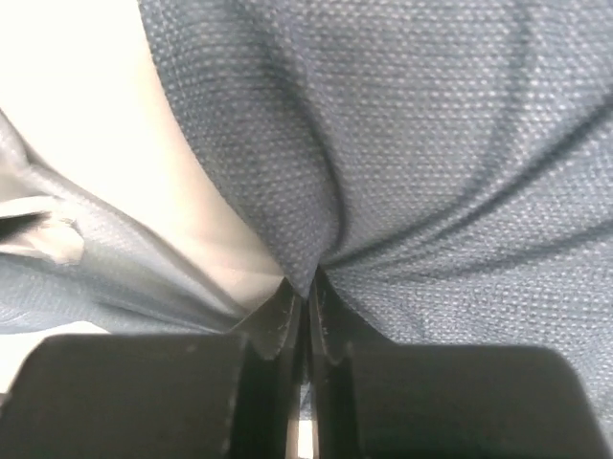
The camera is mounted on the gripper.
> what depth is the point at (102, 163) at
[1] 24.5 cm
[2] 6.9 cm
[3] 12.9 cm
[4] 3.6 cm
3
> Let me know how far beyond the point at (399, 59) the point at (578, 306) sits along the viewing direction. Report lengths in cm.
2.3 cm
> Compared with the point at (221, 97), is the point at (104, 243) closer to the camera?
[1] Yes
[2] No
2
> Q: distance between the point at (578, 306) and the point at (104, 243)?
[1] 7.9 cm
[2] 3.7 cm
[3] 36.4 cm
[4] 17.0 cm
4
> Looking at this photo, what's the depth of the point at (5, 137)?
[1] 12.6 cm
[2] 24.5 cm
1
